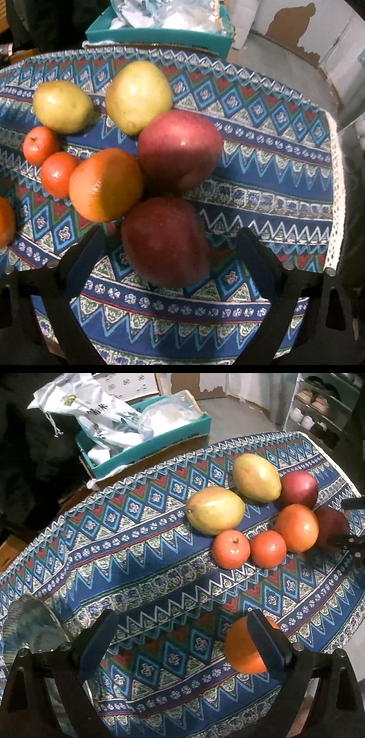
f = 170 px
- the spot at x=263, y=270 vs the spot at x=246, y=98 nearer: the spot at x=263, y=270
- the spot at x=100, y=204 depth value: 112mm
- the spot at x=217, y=75 vs the spot at x=144, y=156 nearer: the spot at x=144, y=156
- relative depth the spot at x=227, y=166 wrt the spot at x=61, y=118: 51mm
- the table at x=284, y=157 depth value: 191mm
- estimated 3D distance, the spot at x=217, y=75 to the spot at x=144, y=156: 162mm
- real distance the table at x=284, y=157 to the spot at x=61, y=118: 259mm
- point-to-point distance the spot at x=100, y=204–the spot at x=263, y=270: 110mm
